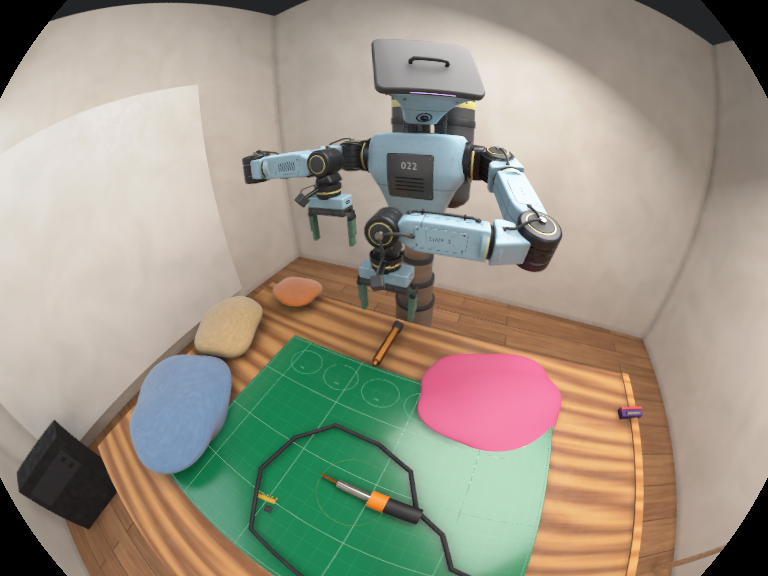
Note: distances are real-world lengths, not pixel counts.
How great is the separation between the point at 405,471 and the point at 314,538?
21.6cm

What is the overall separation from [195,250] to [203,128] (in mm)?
907

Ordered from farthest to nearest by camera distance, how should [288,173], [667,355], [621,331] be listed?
[621,331], [667,355], [288,173]

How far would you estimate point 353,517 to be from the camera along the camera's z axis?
324mm

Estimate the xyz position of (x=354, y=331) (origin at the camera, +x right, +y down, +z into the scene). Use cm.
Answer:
(-8.5, 12.5, 73.4)

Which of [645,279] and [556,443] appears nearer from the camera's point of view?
[556,443]

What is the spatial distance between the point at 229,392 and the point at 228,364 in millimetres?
122

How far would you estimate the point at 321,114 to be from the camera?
173.0 cm

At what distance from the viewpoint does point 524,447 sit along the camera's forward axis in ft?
1.34

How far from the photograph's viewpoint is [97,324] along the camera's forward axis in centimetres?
79.8

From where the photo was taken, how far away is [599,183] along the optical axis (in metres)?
1.17

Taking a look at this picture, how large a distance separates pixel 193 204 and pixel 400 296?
1465 millimetres

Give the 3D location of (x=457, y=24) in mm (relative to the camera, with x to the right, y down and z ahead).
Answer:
(470, -1685, 980)

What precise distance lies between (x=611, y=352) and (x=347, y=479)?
2.11 metres

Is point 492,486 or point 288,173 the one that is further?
point 288,173

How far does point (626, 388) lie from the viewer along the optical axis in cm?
46.3

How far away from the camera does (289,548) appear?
0.26 meters

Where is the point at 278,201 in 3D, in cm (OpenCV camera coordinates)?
(-101.2, -83.0, 224.1)

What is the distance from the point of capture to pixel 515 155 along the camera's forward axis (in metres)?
1.36

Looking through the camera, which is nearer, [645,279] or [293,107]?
[645,279]

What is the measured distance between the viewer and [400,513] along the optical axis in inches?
12.42

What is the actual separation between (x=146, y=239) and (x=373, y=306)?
5.534 ft

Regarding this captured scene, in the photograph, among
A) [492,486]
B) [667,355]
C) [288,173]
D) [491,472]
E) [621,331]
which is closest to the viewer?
[492,486]
